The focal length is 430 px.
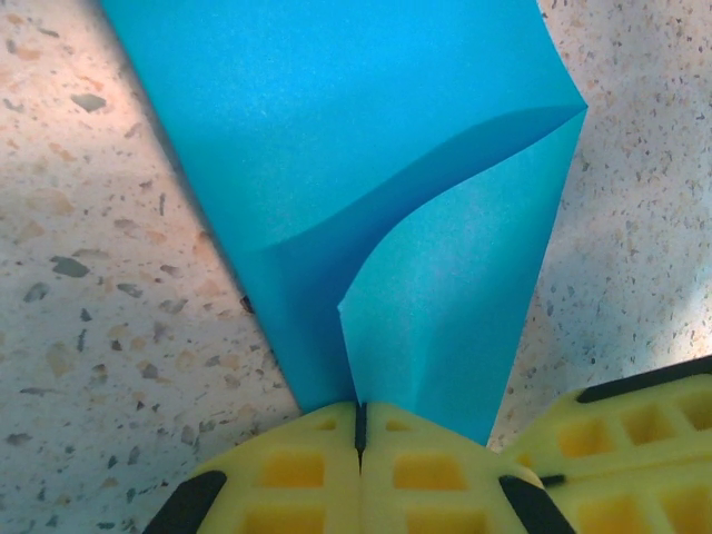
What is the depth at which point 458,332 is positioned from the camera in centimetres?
10.3

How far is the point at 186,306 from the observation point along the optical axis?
0.078m

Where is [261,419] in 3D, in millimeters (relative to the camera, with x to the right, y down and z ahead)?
(-19, 30, 86)

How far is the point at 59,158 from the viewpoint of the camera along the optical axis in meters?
0.067

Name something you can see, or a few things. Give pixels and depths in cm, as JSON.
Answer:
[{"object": "paper", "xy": [333, 145], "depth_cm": 8.7}]

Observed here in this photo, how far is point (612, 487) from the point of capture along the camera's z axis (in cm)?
7.6

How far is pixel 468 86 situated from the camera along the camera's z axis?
0.101m

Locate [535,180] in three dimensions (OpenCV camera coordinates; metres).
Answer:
(0.046, -0.022, 0.112)

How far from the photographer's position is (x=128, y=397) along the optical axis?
0.074 m

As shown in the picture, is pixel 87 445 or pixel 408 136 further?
pixel 408 136

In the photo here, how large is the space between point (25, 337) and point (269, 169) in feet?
0.158

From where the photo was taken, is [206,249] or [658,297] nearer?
[206,249]

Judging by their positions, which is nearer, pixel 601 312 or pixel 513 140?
pixel 513 140

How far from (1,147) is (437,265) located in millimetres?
81

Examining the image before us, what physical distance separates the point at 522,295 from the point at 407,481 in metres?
0.062

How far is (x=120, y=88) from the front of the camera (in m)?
0.070

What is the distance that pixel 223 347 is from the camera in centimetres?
8.1
